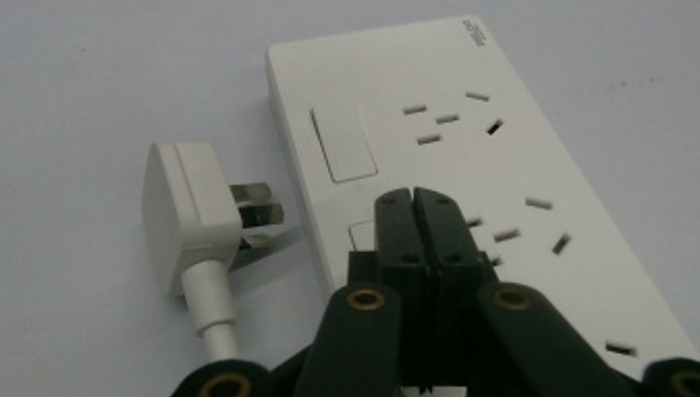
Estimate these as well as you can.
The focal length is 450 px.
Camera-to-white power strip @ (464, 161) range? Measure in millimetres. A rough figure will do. 138 mm
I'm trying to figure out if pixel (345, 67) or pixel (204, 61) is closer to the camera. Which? pixel (345, 67)
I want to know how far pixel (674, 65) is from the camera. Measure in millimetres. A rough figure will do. 203 mm
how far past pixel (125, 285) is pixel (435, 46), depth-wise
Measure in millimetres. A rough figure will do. 25 mm
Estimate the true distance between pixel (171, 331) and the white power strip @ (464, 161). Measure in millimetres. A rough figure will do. 102 mm
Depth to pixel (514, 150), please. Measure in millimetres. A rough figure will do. 141 mm
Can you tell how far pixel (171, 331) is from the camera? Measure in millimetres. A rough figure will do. 133 mm
